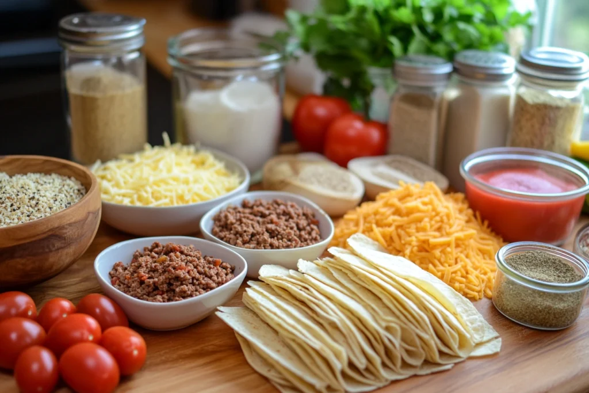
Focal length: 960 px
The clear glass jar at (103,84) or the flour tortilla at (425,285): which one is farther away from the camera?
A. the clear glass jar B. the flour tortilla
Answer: A
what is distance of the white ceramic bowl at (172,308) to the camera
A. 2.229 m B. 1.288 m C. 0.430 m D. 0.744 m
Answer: D
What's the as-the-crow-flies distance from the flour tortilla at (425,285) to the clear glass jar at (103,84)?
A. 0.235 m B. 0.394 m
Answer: B
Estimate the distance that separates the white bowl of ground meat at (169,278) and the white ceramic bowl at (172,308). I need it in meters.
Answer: 0.030 m
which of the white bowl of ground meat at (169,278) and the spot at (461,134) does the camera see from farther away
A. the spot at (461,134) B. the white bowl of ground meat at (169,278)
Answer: A
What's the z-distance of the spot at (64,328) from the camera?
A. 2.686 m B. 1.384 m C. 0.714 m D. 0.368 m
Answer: C
